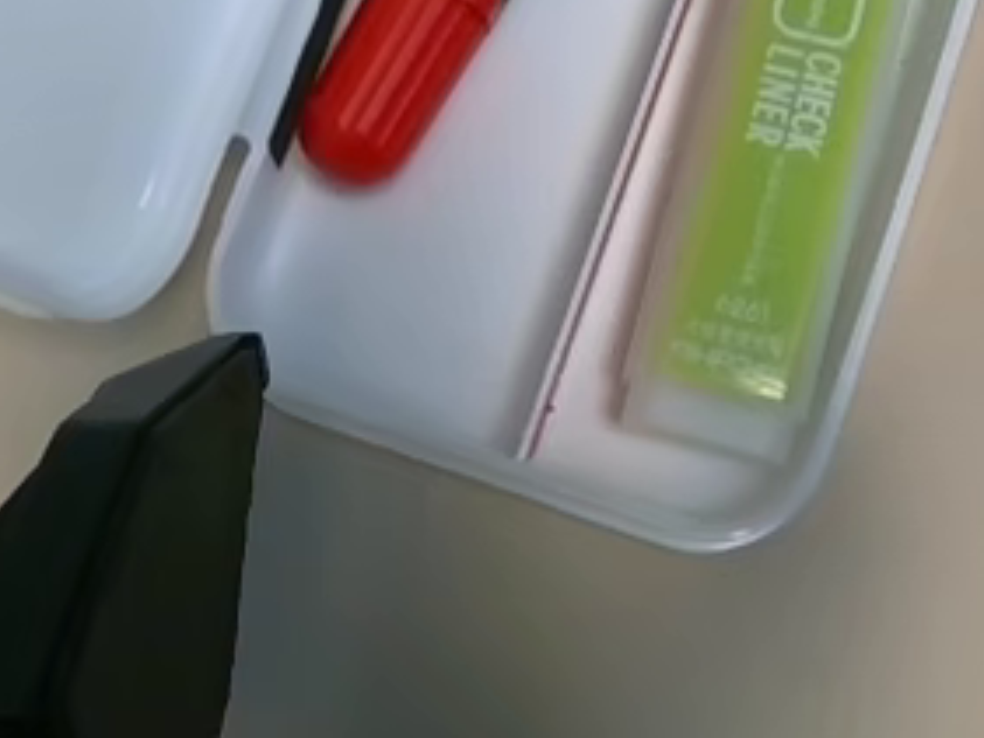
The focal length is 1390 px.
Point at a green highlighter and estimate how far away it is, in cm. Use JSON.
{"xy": [723, 369], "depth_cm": 18.2}
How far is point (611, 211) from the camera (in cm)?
19.5
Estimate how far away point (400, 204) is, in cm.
19.6
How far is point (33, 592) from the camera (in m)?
0.08
